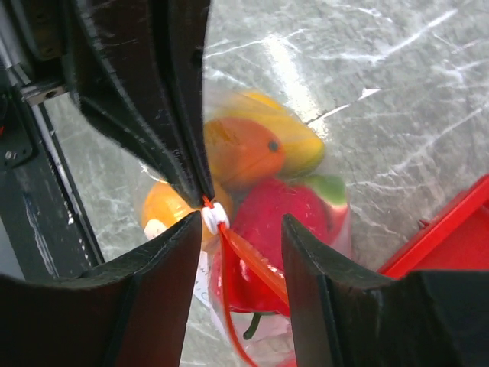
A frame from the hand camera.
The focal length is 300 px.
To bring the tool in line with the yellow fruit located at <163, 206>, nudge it left.
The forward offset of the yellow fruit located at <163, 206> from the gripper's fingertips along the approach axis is 1 in.
